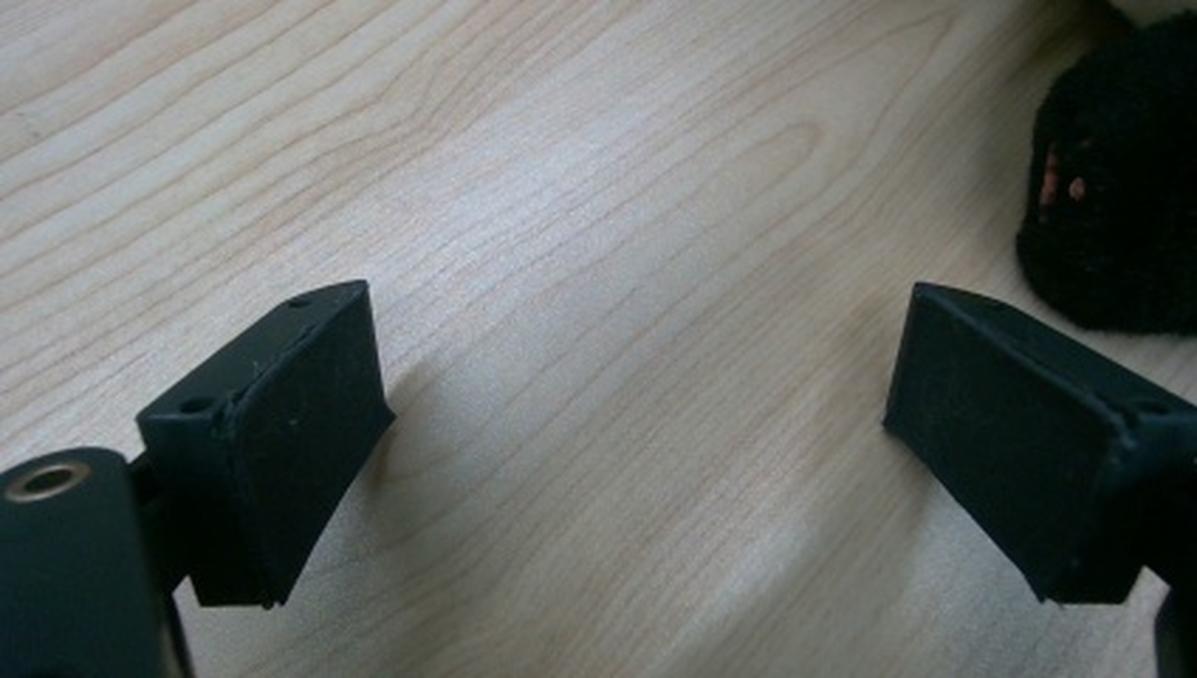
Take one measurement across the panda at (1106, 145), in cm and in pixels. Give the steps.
Real size ~ 4.7 cm
Edge pixels: (1106, 40), (1106, 329)
Size in pixels = 329 - 40 = 289 px
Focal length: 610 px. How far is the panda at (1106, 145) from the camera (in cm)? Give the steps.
Distance from the camera = focal length * real size / size in pixels = 610 * 4.7 / 289 = 9.9 cm
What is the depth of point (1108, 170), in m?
0.09
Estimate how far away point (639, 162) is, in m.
0.12
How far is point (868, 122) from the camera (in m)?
0.12
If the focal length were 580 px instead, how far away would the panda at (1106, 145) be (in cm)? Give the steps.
Distance from the camera = focal length * real size / size in pixels = 580 * 4.7 / 289 = 9.4 cm
